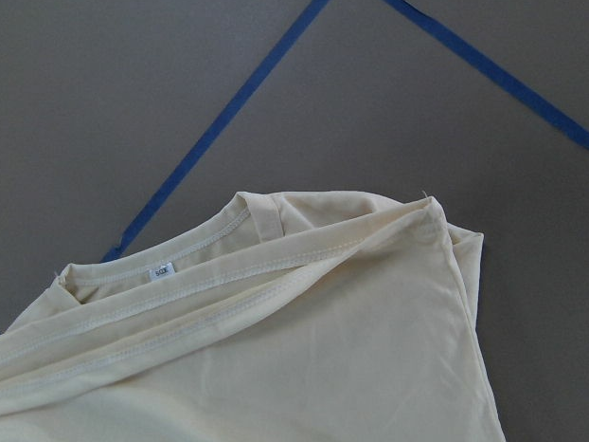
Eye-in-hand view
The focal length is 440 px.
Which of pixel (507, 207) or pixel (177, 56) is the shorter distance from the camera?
Pixel (507, 207).
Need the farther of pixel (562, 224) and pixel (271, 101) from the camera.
Pixel (271, 101).
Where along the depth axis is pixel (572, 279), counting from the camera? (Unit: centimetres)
26.3 centimetres.
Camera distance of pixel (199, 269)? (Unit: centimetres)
30.5 centimetres.
